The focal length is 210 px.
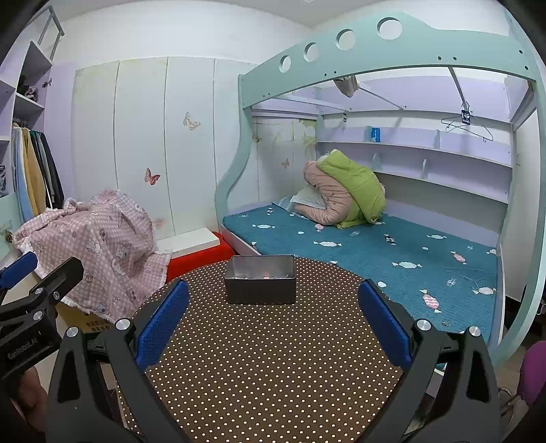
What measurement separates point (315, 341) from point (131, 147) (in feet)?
5.191

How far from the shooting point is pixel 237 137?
164.6 cm

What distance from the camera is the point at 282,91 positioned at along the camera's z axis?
111.1cm

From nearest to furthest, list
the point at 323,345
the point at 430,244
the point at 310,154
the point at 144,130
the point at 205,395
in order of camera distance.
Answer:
the point at 205,395 → the point at 323,345 → the point at 430,244 → the point at 144,130 → the point at 310,154

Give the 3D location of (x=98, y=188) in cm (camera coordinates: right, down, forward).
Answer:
(-124.8, -23.9, 111.5)

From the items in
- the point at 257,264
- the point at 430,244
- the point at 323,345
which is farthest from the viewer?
the point at 430,244

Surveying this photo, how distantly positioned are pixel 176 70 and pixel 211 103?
0.423 metres

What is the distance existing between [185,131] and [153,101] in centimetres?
36.5

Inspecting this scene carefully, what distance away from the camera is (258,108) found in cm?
162.2

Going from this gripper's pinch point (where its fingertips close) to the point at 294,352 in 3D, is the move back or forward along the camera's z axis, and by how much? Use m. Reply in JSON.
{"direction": "forward", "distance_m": 0.169}

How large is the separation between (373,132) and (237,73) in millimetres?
1260

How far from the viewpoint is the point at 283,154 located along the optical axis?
1.940m

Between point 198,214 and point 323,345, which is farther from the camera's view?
point 198,214

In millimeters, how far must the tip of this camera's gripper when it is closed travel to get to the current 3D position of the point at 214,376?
253

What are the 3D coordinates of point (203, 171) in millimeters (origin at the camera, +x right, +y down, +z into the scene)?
(-543, -402, 1577)

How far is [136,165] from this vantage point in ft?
4.121

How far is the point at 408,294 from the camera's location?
0.740 meters

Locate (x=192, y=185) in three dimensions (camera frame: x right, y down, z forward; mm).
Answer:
(-623, -283, 1556)

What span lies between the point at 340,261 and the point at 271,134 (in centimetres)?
130.6

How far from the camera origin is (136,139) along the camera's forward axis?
3.940 ft

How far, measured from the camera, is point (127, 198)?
3.599ft

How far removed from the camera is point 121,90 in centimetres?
99.9

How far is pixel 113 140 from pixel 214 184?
90.7cm

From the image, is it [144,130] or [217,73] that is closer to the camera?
[144,130]

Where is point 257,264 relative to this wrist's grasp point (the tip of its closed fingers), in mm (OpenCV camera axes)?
(-36, 62, 357)

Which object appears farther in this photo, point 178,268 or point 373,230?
point 373,230

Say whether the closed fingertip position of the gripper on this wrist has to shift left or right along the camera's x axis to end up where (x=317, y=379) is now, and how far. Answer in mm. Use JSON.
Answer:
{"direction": "right", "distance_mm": 65}
